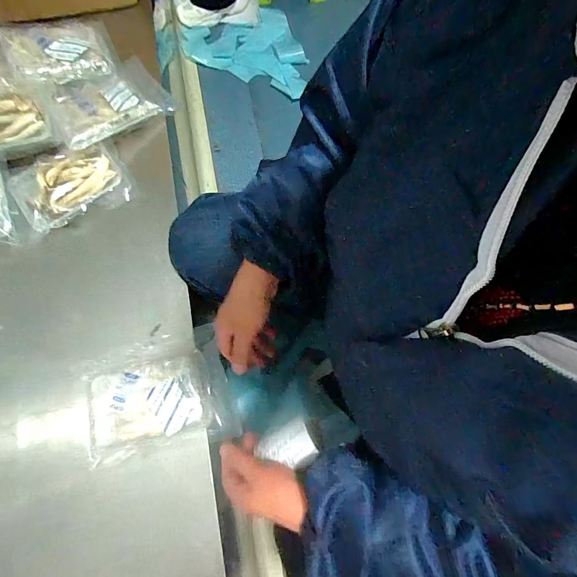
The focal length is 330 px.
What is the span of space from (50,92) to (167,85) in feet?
2.096

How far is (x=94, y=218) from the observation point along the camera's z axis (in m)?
0.547

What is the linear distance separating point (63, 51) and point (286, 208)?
577mm

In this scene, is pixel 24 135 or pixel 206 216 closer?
pixel 206 216

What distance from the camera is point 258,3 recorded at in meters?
1.132

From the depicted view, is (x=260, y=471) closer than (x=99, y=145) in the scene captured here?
Yes

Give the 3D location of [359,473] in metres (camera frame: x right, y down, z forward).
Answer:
(0.071, 0.186, 0.331)

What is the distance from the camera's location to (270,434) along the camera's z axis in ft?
1.386

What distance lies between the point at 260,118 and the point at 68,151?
0.698 metres

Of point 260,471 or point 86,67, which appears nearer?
point 260,471

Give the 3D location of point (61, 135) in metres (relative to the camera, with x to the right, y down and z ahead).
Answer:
(-0.371, -0.249, 0.536)

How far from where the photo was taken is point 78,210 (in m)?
0.536

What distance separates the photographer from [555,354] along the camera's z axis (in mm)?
135

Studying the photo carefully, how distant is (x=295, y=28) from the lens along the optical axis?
1158mm

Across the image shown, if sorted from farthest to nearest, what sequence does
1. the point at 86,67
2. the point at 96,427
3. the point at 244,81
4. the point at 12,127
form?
1. the point at 244,81
2. the point at 86,67
3. the point at 12,127
4. the point at 96,427

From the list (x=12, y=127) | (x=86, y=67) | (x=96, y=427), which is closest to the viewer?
(x=96, y=427)

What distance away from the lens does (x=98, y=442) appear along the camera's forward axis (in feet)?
1.415

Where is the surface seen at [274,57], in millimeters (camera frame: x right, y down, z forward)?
(-47, -764, 1084)

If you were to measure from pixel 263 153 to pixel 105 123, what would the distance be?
629 mm

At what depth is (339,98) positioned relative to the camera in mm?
316

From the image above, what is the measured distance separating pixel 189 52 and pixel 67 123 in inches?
29.19

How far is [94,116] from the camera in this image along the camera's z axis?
557 millimetres

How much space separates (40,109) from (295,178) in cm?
47.9
